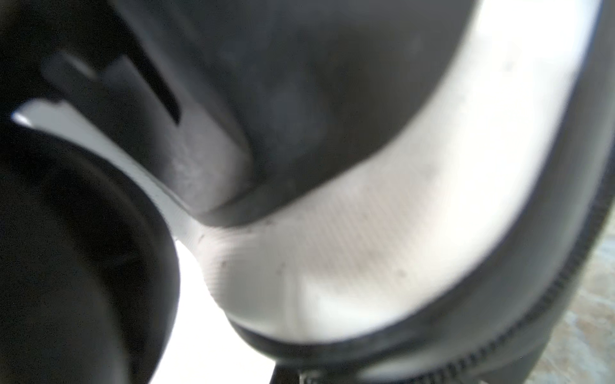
> Say the depth of the spot at <285, 357>. Tell me briefly.
Maybe 2.8 inches.
